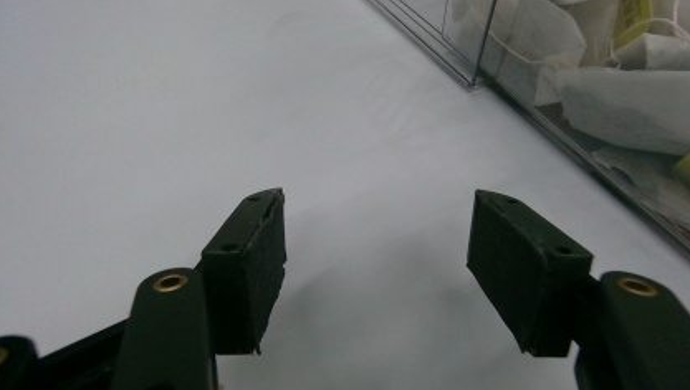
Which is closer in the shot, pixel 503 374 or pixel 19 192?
pixel 503 374

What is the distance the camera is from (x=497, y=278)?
0.081m

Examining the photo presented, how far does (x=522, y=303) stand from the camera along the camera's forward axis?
72 millimetres

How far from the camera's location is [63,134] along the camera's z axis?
0.167 metres

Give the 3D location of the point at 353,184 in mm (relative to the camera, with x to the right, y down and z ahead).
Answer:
(3, -4, 139)

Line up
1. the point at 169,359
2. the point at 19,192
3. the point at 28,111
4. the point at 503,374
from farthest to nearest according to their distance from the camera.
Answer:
1. the point at 28,111
2. the point at 19,192
3. the point at 503,374
4. the point at 169,359

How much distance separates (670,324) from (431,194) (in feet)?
0.283

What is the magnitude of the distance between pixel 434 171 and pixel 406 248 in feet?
0.119

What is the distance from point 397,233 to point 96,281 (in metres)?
0.105

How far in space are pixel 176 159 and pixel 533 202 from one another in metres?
0.143

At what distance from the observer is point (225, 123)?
16.4 centimetres

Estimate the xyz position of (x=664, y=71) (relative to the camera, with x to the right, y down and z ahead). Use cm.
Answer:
(8.8, -3.4, 9.9)

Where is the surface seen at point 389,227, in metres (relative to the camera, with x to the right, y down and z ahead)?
(0.016, 0.011, 0.127)

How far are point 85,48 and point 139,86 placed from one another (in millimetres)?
61

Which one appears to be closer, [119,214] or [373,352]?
[373,352]

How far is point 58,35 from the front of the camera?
220 millimetres

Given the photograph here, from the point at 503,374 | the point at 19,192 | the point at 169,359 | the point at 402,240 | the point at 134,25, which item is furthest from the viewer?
the point at 134,25

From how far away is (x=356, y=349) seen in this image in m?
0.105

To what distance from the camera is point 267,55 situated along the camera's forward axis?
7.60 inches

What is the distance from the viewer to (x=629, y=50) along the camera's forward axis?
0.106 metres

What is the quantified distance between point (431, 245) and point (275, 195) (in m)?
0.059

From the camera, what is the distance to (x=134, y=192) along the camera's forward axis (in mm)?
144
